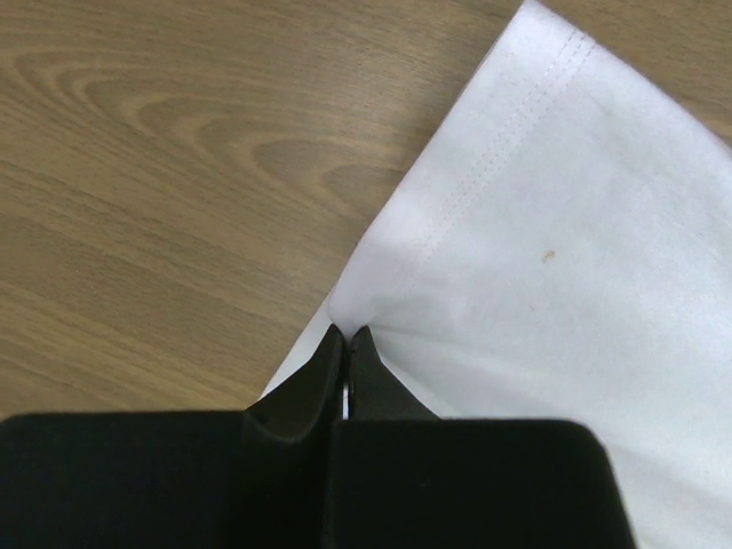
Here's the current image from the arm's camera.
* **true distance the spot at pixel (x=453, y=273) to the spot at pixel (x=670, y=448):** 4 in
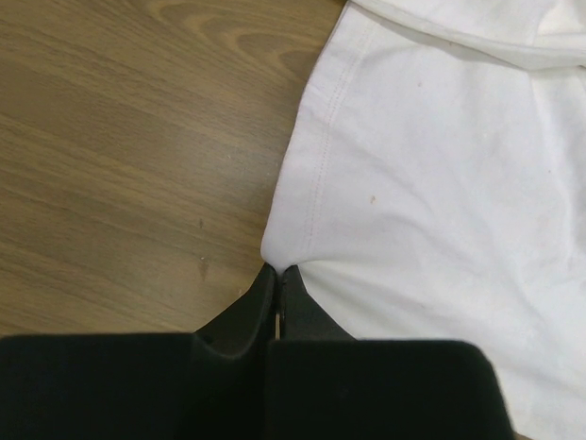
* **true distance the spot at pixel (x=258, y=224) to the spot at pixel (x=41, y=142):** 5 in
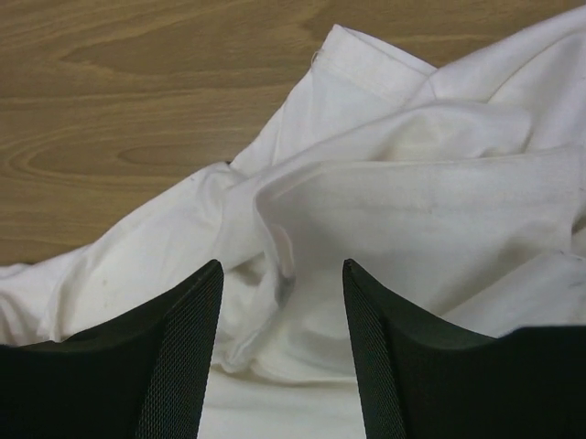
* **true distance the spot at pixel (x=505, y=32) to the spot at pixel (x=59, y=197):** 12 in
